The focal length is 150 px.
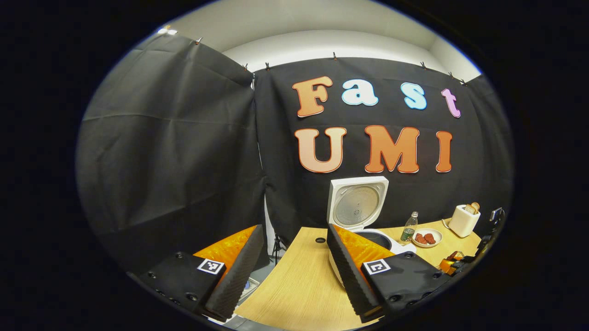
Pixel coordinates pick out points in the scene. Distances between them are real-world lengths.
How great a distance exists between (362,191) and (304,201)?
570 millimetres

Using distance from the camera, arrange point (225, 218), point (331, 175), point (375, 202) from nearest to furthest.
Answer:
1. point (375, 202)
2. point (225, 218)
3. point (331, 175)

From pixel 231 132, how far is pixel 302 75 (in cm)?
68.8

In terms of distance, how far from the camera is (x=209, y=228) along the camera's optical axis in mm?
544

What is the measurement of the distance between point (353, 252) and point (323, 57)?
1.308 meters

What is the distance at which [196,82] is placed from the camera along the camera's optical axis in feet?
1.669

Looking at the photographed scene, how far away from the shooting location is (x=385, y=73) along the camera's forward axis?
2.182 ft

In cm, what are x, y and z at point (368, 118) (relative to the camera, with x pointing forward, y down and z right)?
(76.9, -32.0, 45.6)

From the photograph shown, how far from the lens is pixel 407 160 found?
67.9 centimetres

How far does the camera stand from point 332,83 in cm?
82.3

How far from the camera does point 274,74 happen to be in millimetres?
962

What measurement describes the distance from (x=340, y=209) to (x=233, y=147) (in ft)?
2.174

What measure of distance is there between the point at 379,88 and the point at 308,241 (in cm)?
114.2

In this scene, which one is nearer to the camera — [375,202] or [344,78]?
[375,202]

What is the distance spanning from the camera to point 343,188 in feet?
1.543

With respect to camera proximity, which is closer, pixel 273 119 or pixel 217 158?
pixel 217 158

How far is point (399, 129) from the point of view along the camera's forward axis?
2.266 feet

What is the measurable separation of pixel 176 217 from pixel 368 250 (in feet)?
2.065

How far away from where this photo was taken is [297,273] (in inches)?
17.33

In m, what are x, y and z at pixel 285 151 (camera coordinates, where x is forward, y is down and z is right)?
(1.024, -0.103, -0.056)

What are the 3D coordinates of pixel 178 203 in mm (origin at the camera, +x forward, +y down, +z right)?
(430, 172, -450)

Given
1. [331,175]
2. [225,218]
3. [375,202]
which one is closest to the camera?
[375,202]
